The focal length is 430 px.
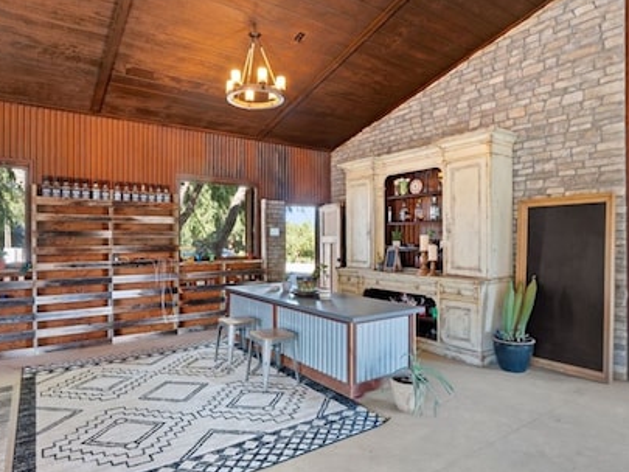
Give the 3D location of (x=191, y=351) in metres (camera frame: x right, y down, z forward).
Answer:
(-1.61, 1.51, 5.58)

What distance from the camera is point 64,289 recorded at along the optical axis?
5796 mm

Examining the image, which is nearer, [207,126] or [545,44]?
[545,44]

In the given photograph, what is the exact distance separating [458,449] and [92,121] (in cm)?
598

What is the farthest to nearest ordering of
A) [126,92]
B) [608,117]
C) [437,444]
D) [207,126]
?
[207,126]
[126,92]
[608,117]
[437,444]

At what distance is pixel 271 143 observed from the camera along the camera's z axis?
7.70 meters

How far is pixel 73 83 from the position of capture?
5.29 m

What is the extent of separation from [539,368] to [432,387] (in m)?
1.49

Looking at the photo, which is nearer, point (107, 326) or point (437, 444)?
point (437, 444)

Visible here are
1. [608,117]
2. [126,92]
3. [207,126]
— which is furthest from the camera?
[207,126]

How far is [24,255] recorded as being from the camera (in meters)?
5.62

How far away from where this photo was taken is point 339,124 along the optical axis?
24.5 ft

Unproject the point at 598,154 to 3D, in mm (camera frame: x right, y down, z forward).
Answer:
(3008, -865, 4700)

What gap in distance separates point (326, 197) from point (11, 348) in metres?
5.60

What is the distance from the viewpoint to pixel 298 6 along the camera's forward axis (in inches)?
186

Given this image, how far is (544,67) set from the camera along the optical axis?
5.17 m

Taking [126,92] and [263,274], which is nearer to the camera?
[126,92]

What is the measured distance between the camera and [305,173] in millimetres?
8148

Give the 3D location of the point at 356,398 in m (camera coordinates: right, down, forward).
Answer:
(0.37, 1.47, 3.91)

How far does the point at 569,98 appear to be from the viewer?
4929 mm

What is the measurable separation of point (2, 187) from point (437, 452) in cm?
596

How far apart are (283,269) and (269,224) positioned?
0.87 m

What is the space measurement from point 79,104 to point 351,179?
407 centimetres
